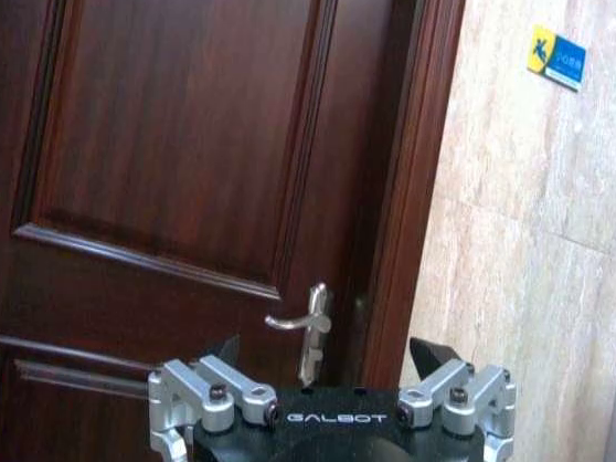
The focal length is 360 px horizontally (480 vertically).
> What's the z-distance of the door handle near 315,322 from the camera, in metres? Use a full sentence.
Along the camera's viewing axis, the door handle near 315,322 is 0.607 m out.
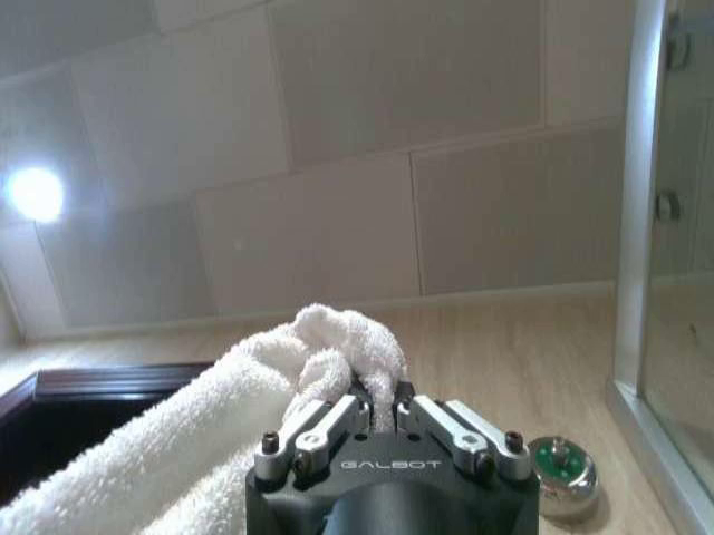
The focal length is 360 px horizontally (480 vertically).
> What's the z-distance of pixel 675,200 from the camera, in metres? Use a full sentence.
Along the camera's viewing axis, pixel 675,200 is 0.404 m out.
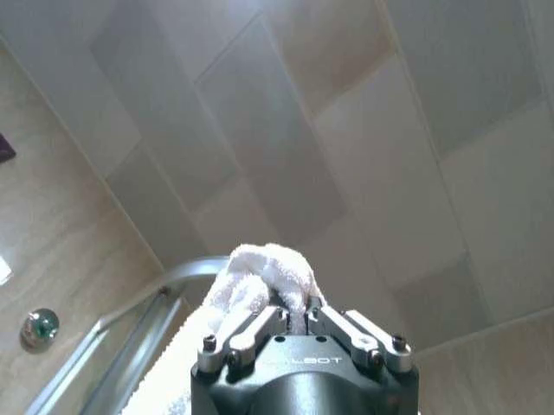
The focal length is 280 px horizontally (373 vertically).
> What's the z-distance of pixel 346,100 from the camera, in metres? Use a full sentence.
Along the camera's viewing axis, pixel 346,100 is 0.833 m out.
